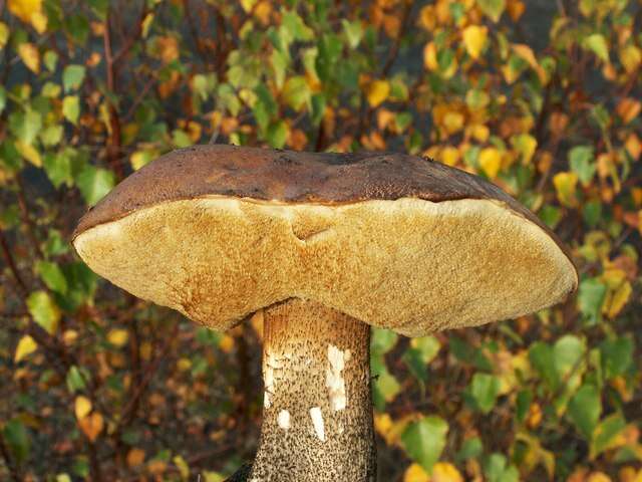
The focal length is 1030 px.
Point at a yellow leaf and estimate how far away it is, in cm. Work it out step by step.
Location: (531, 60)
Edges: (516, 43), (547, 82)
Apparent size = √((547 - 516)² + (82 - 43)²) = 50 px
True size ≈ 3.5 cm
Distance from the camera = focal length × true size / apparent size = 1030 × 3.5 / 50 = 72.1 cm
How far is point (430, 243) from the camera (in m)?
0.38
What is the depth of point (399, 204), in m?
0.35
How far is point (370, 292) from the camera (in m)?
0.41
